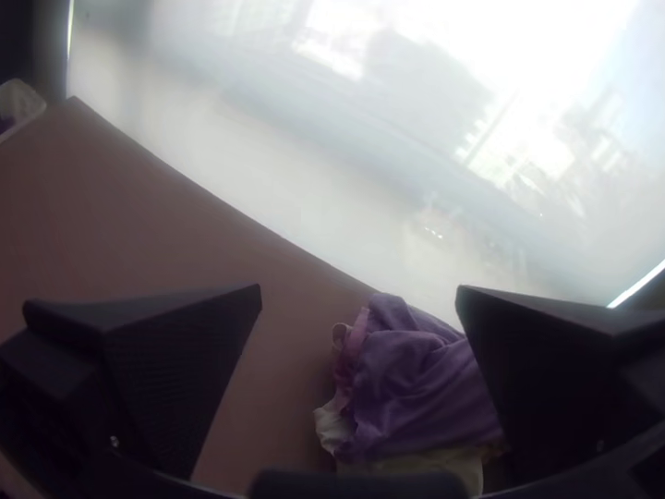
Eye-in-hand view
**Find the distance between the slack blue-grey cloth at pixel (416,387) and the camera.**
about 35.5 centimetres

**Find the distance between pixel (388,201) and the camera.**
about 62.6 centimetres

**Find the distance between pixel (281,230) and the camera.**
about 64.0 centimetres

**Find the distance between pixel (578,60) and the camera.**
about 31.0 centimetres

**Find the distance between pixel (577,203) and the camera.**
about 46.4 centimetres

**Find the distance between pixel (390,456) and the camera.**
about 32.8 centimetres

